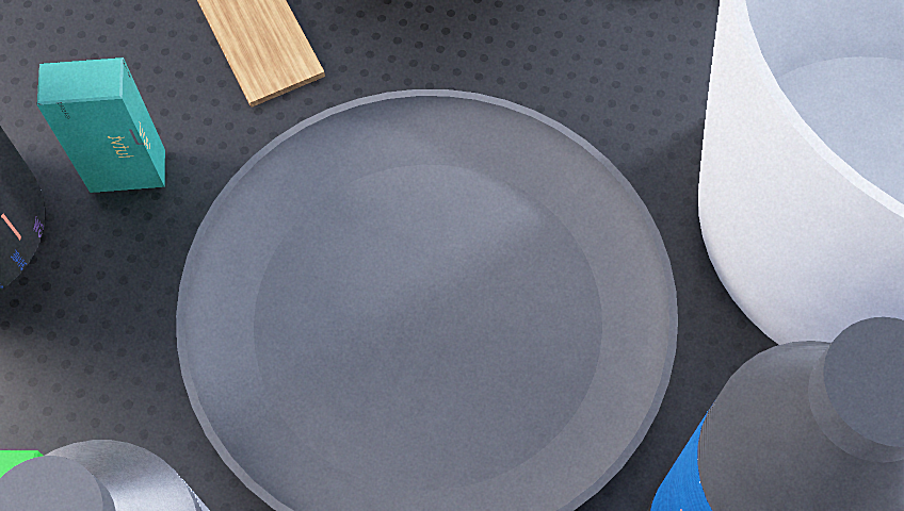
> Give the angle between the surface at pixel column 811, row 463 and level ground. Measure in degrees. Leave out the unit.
65
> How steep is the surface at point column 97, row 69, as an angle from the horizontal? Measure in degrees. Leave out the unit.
0
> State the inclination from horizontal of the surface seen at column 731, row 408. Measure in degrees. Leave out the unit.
66
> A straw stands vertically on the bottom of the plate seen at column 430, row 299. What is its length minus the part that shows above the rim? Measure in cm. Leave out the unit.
1.5
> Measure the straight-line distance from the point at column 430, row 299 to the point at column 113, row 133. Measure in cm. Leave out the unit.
13.4
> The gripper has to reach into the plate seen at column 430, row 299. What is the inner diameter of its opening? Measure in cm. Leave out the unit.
17.9
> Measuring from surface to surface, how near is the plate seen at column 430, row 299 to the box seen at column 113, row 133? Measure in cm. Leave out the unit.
2.9
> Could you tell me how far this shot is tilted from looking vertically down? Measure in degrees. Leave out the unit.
24
